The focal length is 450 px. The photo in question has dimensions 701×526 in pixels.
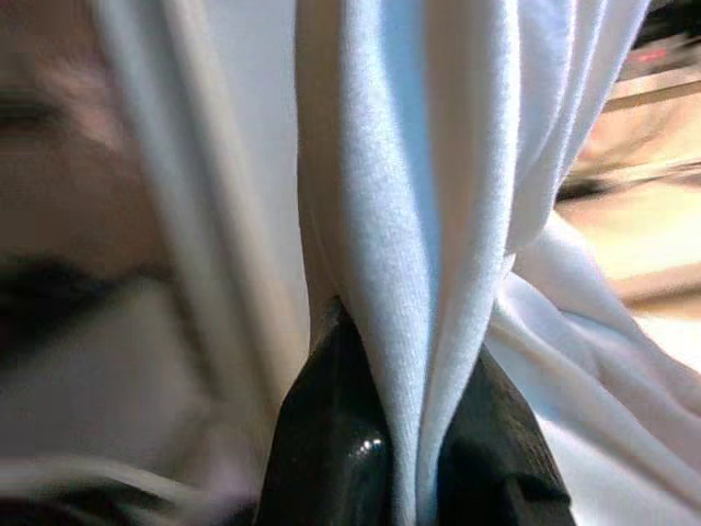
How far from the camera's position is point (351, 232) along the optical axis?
6.0 cm

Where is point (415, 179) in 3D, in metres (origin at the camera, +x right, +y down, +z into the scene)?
(0.008, -0.012, 0.060)

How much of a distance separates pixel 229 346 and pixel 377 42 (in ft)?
0.995

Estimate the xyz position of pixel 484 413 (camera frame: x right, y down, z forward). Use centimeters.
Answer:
(1.7, 1.9, 5.7)

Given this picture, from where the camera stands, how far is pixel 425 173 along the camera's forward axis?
0.060 metres

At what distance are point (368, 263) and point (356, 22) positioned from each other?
0.032 m

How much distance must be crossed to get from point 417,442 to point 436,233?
0.090ft

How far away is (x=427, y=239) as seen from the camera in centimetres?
5.9

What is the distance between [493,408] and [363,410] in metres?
0.017

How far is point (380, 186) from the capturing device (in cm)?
5.8

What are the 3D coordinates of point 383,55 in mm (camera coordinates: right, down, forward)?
(4, -28, 59)

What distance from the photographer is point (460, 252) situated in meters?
0.059

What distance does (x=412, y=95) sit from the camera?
0.060m

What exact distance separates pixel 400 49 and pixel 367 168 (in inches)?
0.67

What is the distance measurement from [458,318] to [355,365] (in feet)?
0.050

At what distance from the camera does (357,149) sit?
0.059m

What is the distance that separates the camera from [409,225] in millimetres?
58

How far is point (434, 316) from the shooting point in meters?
0.059
